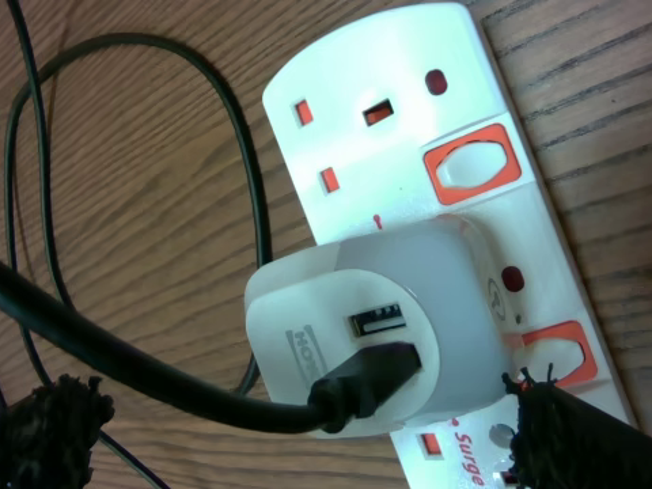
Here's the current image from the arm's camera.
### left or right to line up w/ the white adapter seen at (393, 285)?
Right

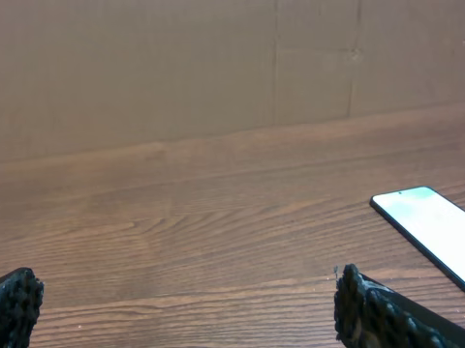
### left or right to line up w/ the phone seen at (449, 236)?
Right

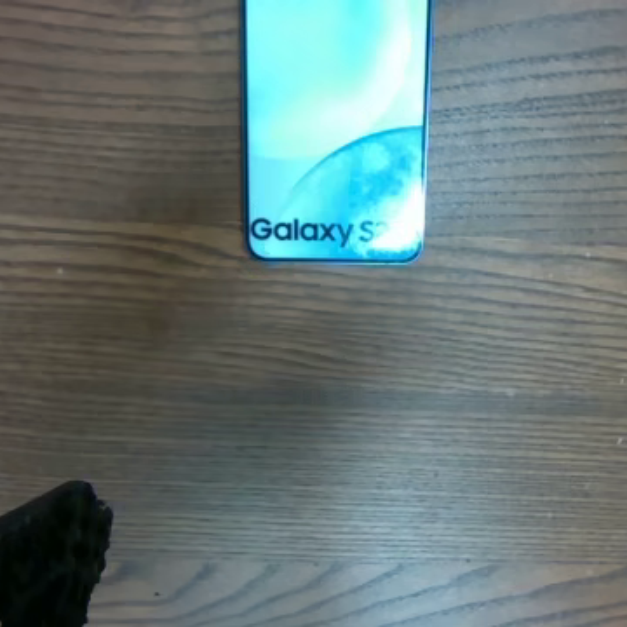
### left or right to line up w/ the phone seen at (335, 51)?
Left

